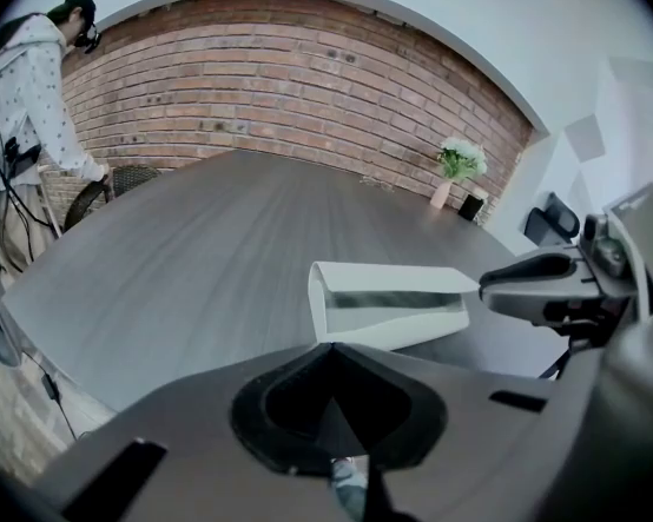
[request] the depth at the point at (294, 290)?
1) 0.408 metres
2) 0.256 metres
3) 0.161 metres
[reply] 3
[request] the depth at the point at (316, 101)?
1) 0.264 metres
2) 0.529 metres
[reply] 2
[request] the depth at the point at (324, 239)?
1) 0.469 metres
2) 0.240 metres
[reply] 2
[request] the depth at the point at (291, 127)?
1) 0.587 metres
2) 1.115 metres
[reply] 1
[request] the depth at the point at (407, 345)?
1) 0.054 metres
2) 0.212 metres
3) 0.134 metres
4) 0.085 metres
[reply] 3
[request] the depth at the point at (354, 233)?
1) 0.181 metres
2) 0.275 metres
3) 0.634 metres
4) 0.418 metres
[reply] 2
